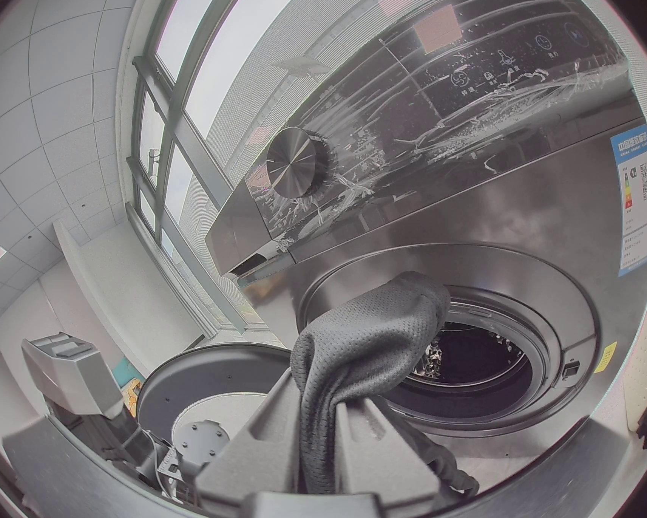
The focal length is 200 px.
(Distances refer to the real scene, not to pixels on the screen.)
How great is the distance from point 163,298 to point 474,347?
4.041 metres

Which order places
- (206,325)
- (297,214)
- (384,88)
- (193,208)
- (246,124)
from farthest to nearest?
(206,325) → (193,208) → (246,124) → (297,214) → (384,88)

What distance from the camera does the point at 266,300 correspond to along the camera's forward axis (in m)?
0.334

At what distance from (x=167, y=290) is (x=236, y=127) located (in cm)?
328.8

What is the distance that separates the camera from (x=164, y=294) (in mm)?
2834

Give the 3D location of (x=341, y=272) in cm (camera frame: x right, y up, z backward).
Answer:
(2.0, -1.5, -21.4)

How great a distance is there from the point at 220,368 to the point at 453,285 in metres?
0.345

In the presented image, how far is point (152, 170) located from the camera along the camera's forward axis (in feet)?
5.239

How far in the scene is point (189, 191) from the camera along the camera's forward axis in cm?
152.2

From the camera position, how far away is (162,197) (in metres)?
1.915

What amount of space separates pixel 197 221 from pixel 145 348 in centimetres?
257.4

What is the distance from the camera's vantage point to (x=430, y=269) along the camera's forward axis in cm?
16.3

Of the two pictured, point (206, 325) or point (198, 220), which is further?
point (206, 325)

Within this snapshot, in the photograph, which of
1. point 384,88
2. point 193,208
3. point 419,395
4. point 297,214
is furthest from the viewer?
point 193,208

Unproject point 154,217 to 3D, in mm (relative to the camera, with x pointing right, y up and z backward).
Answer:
(-2598, 668, -2376)

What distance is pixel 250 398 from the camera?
0.934 ft

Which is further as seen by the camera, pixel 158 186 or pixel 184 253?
pixel 184 253

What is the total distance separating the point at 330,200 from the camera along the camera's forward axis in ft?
0.528

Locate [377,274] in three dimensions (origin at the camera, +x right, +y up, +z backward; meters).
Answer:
(0.054, -0.015, -0.194)

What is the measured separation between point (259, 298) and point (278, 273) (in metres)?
0.107

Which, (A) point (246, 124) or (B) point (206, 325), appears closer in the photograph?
(A) point (246, 124)

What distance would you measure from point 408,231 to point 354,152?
0.241 ft

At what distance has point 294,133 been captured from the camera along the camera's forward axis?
143 mm
